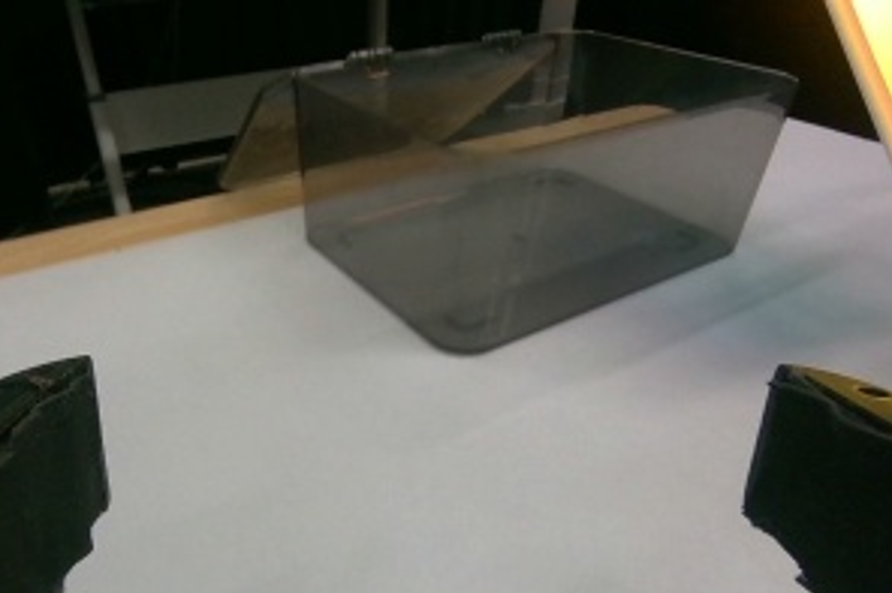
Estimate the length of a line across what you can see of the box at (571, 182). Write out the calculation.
Actual size ≈ 25.7 cm
Edges: (305, 217), (765, 157)
Size in pixels = √((765 - 305)² + (217 - 157)²) = 464 px
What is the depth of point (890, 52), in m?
0.229
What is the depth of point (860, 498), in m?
0.073
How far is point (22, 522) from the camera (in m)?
0.069
